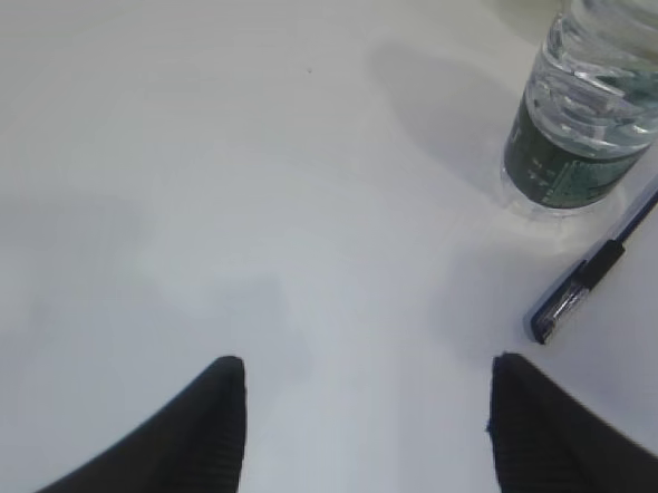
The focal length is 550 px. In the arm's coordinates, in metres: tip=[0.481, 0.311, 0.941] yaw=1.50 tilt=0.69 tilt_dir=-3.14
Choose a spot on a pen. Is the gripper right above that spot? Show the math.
Pen: pixel (588, 272)
Where the gripper would land: (384, 413)
Error right in the image ≈ 0.108 m
Error up in the image ≈ 0.072 m
Image right, in the arm's axes = (cos(yaw), sin(yaw)) = (cos(1.50), sin(1.50)) = (0.071, 0.997)
Image up, in the arm's axes = (-sin(yaw), cos(yaw)) = (-0.997, 0.071)
Move = error right · image right + error up · image up = 0.108 · (0.071, 0.997) + 0.072 · (-0.997, 0.071) = (-0.064, 0.113) m
Goal = tip + move = (0.481, 0.311) + (-0.064, 0.113) = (0.417, 0.424) m
Length of the move = √((-0.064)² + 0.113²) = 0.130 m
Lined up (within 0.02 m)? 0.130 ≥ 0.02, so no
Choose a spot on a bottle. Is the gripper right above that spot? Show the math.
Bottle: pixel (618, 66)
Where the gripper would land: (384, 413)
Error right in the image ≈ 0.083 m
Error up in the image ≈ 0.111 m
Image right, in the arm's axes = (cos(yaw), sin(yaw)) = (cos(1.50), sin(1.50)) = (0.071, 0.997)
Image up, in the arm's axes = (-sin(yaw), cos(yaw)) = (-0.997, 0.071)
Move = error right · image right + error up · image up = 0.083 · (0.071, 0.997) + 0.111 · (-0.997, 0.071) = (-0.105, 0.091) m
Goal = tip + move = (0.481, 0.311) + (-0.105, 0.091) = (0.376, 0.402) m
Length of the move = √((-0.105)² + 0.091²) = 0.139 m
Lined up (within 0.02 m)? 0.139 ≥ 0.02, so no
